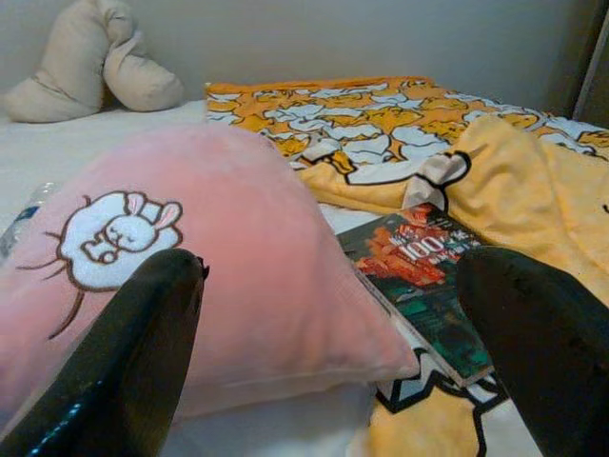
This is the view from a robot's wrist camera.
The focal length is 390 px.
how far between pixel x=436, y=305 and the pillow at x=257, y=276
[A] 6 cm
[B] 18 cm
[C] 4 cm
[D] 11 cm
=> [B]
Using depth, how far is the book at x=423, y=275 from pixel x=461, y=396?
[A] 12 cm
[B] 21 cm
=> [A]
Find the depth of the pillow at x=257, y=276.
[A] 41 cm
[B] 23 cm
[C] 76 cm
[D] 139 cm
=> [B]
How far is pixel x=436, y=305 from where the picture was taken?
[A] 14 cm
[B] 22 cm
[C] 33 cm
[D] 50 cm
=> [C]
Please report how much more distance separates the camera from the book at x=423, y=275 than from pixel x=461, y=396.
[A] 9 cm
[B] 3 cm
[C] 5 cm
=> [A]
